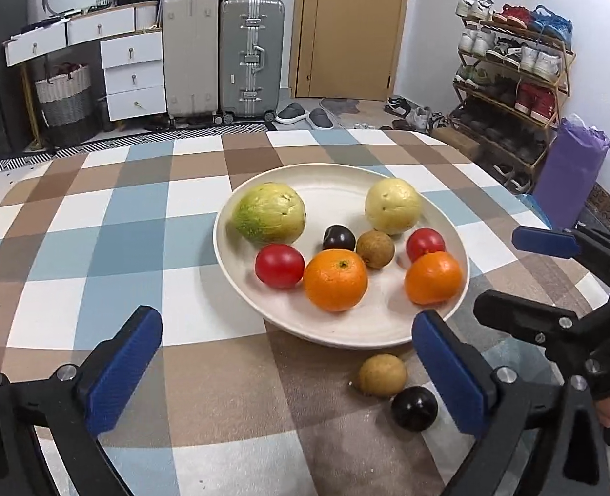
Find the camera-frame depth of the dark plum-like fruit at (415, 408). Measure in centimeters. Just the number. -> 13.2
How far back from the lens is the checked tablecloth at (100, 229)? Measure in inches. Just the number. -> 9.0
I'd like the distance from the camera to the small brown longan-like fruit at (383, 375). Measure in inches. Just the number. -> 5.7
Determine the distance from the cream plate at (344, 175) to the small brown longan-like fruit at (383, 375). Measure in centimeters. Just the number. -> 20.6
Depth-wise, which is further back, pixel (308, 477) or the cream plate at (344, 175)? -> cream plate at (344, 175)
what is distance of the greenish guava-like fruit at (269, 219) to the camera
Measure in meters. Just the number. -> 0.199
